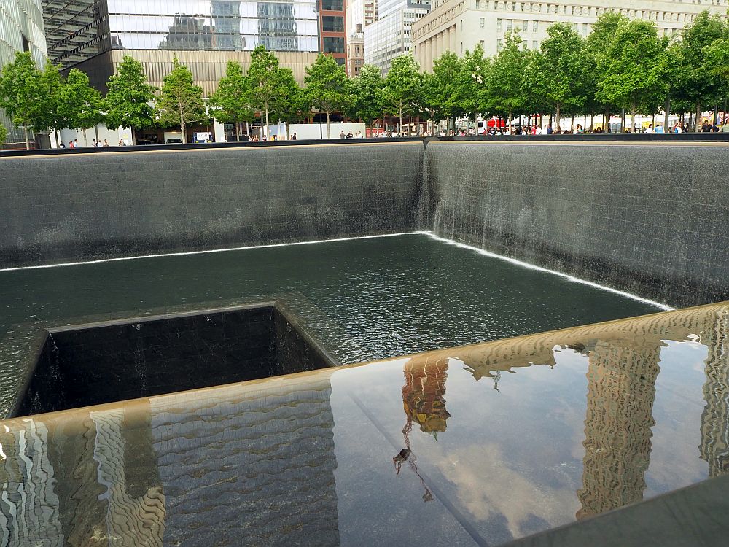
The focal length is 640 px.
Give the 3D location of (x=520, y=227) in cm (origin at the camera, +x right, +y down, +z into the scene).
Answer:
(409, -120, 1691)

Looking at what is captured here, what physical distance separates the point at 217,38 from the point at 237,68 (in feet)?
62.7

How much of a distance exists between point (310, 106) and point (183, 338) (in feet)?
104

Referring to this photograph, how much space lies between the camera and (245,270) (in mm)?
16266

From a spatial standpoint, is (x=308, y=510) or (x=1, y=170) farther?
(x=1, y=170)

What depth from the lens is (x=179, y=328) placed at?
10.7m

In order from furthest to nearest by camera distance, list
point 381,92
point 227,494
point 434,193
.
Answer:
point 381,92 > point 434,193 > point 227,494

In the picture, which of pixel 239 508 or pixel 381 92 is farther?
pixel 381 92

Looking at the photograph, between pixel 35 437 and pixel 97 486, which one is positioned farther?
pixel 35 437

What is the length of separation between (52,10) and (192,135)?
2990cm

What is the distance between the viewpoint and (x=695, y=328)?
5.92m

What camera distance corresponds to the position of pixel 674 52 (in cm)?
2773

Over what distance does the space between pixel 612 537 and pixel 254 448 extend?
198 cm

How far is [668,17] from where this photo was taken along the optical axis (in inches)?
3054

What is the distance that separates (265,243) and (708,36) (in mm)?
20921

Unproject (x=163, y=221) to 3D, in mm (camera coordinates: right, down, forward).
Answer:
(-6014, -1561, 19266)

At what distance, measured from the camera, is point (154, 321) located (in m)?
10.5

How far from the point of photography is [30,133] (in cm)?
4484

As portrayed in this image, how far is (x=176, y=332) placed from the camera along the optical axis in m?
10.7

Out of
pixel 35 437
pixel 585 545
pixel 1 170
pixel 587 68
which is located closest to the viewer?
pixel 585 545

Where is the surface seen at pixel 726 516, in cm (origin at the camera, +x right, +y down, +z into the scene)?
(158, 106, 281)

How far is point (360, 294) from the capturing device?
13.4m

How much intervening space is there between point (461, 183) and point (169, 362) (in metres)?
12.0
